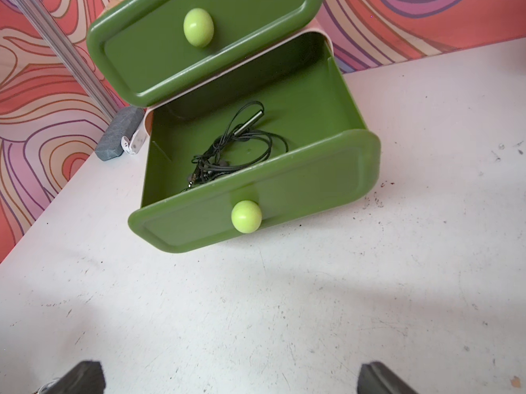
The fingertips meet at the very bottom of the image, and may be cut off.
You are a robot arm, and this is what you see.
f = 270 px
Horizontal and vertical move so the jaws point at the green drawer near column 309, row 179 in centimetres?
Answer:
Jog 5.3 centimeters to the right and 2.9 centimeters up.
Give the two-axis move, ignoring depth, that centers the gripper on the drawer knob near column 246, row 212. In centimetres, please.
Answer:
Move 0.7 centimeters to the right and 0.4 centimeters up to align with the drawer knob near column 246, row 212.
